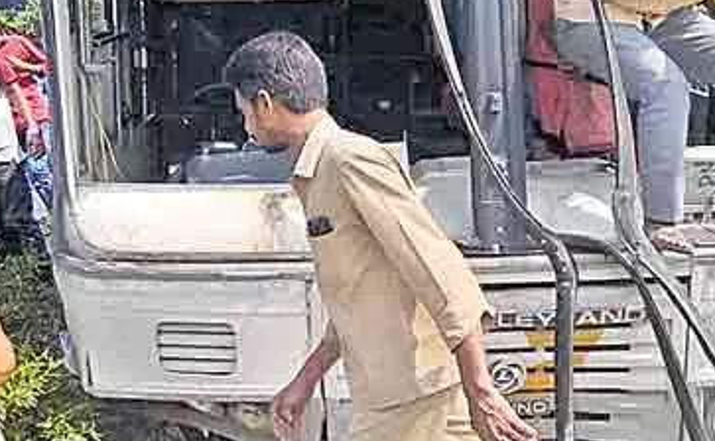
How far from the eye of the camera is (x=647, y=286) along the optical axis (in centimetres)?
403

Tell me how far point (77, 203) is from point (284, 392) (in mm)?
1154

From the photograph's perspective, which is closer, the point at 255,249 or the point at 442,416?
the point at 442,416

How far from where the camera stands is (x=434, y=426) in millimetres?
3401

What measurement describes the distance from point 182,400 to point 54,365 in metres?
0.93

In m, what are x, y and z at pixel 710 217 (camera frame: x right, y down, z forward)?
(1.15, -0.01, 4.48)

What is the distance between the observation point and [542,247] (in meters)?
4.06

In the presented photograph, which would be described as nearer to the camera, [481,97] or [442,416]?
[442,416]

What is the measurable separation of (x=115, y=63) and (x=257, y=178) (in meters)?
1.05

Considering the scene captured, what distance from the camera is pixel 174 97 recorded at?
609 centimetres

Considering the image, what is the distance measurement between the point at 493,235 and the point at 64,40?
58.6 inches

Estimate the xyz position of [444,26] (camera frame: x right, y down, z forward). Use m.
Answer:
(0.24, -0.53, 3.73)

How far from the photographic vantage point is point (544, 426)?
434 centimetres

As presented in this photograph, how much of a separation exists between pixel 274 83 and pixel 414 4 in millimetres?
3146

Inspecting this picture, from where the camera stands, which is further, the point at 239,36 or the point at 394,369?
the point at 239,36

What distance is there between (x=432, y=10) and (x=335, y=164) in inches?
29.4

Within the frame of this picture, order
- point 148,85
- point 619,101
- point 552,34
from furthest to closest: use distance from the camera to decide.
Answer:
1. point 148,85
2. point 552,34
3. point 619,101

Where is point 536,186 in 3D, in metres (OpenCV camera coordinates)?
(0.58, -0.11, 4.49)

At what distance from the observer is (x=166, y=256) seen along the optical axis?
4260 millimetres

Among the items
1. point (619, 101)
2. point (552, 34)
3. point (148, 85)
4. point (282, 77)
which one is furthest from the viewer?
point (148, 85)

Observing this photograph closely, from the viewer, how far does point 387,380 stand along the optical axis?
332cm

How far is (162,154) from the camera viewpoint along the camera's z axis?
6034mm

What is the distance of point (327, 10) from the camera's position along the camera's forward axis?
6.21 meters
